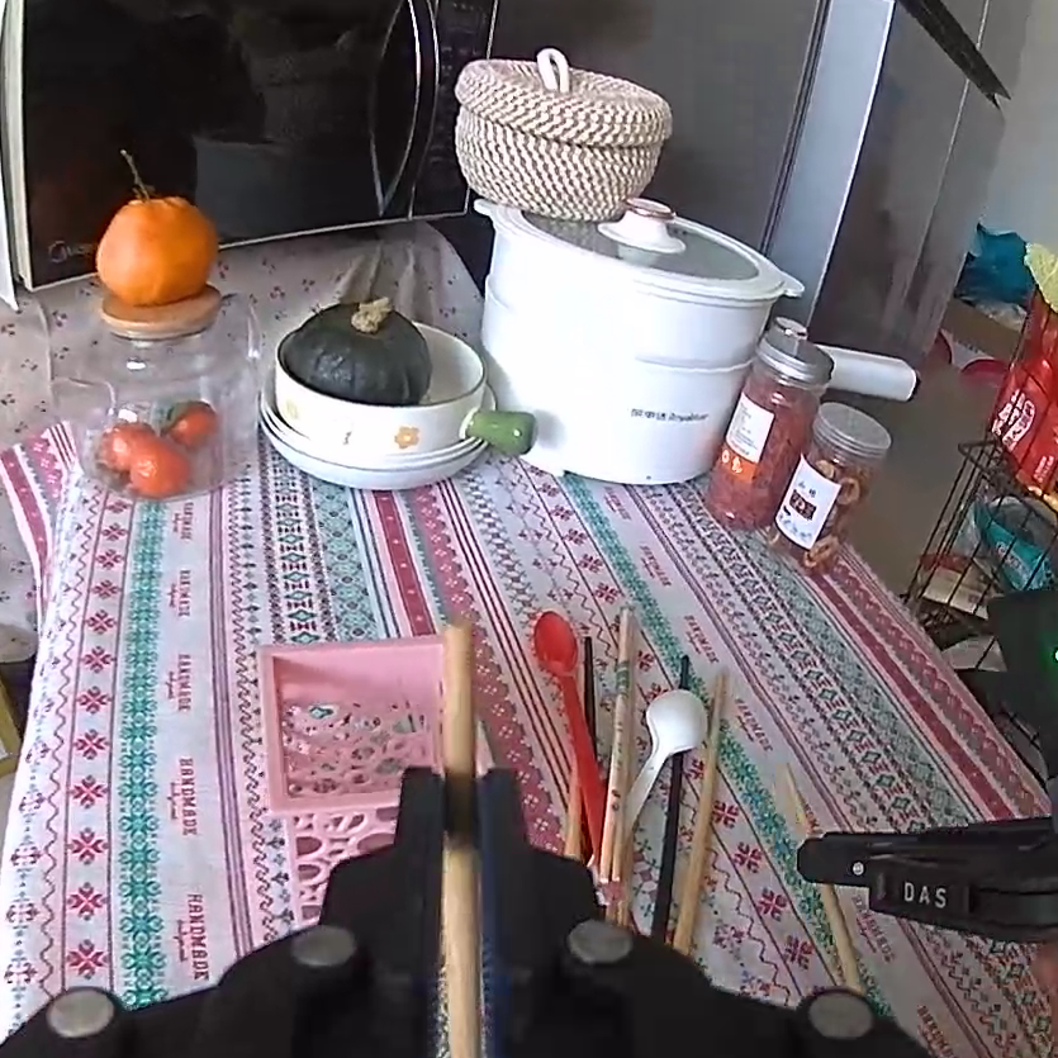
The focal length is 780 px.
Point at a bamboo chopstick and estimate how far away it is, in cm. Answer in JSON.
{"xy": [692, 883], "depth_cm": 33.2}
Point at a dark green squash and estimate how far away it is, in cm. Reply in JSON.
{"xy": [354, 351], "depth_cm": 48.9}
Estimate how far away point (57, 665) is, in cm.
38.0
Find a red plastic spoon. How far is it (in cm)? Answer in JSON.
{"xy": [551, 631], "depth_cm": 44.7}
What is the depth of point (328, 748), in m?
0.291
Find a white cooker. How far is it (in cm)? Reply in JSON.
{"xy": [621, 335], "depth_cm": 49.0}
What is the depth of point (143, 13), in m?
0.393
